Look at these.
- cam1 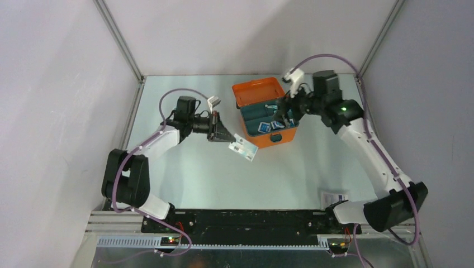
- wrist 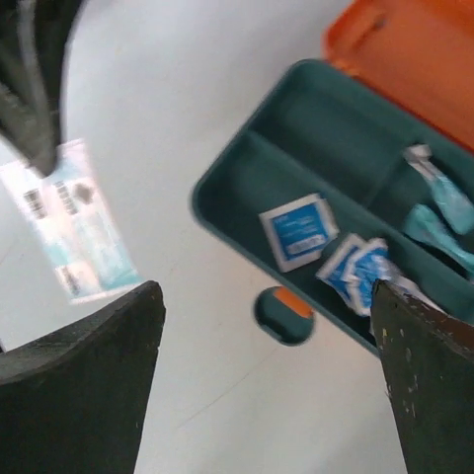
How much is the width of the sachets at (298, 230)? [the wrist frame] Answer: 53 millimetres
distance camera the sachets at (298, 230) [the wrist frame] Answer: 325 millimetres
